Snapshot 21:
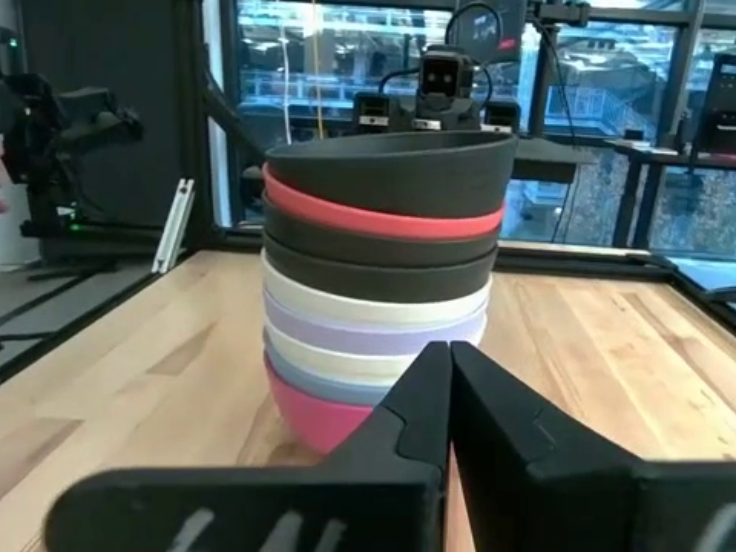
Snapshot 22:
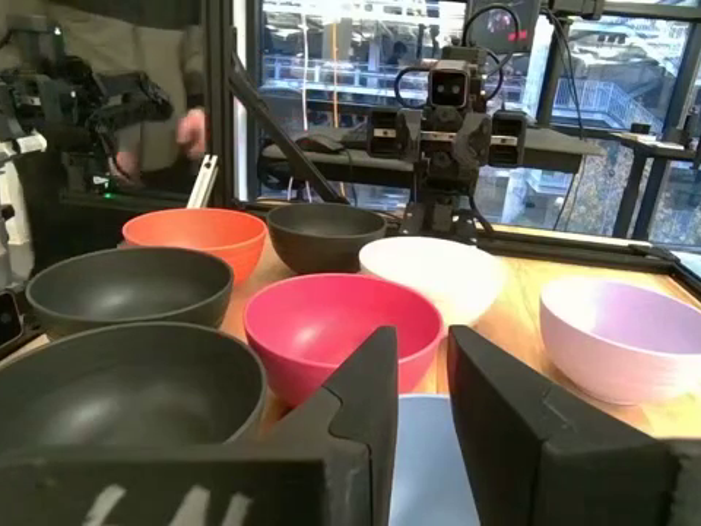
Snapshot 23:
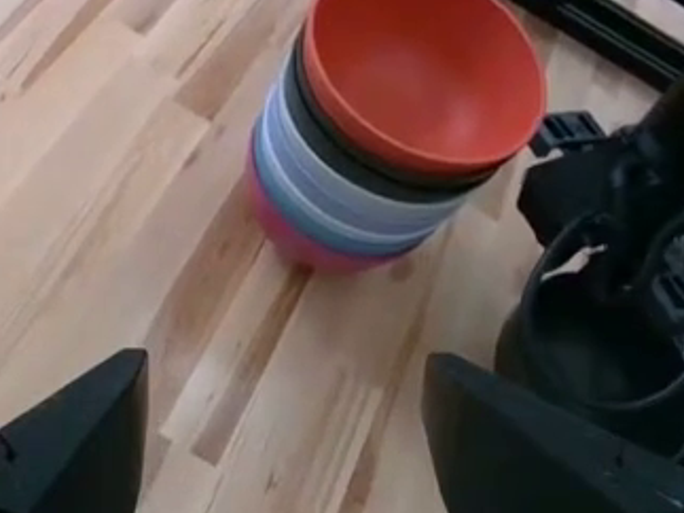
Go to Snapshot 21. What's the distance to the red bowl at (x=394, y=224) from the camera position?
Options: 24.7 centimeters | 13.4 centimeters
24.7 centimeters
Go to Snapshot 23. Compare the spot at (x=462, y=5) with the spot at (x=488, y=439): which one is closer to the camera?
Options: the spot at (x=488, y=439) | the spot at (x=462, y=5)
the spot at (x=488, y=439)
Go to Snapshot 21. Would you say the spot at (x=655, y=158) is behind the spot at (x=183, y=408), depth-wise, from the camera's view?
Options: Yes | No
Yes
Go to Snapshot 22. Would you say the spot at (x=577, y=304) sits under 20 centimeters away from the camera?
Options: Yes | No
No
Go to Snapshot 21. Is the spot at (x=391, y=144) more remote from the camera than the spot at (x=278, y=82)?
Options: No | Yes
No
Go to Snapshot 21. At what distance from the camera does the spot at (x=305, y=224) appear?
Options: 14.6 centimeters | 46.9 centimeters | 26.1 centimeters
26.1 centimeters
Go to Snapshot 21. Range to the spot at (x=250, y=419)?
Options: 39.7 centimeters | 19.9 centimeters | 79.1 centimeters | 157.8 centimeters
39.7 centimeters
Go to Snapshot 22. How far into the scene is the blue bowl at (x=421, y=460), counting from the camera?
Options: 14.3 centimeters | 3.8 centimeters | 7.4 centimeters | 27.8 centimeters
27.8 centimeters
